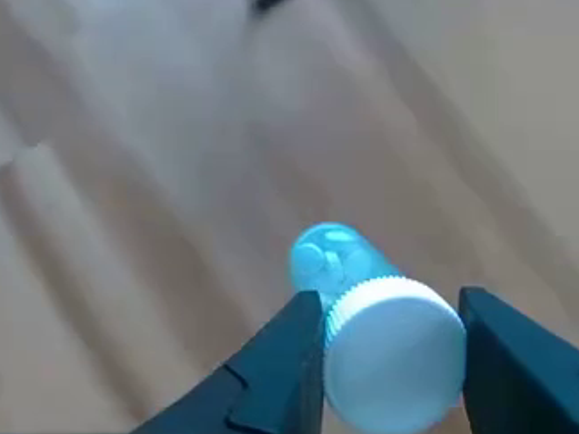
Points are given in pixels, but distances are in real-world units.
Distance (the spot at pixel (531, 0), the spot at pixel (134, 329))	31cm
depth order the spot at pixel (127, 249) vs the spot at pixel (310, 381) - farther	the spot at pixel (127, 249)
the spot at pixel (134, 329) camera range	33cm
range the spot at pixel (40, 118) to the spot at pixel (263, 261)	16cm
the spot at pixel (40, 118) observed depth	36cm
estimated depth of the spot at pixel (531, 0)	35cm
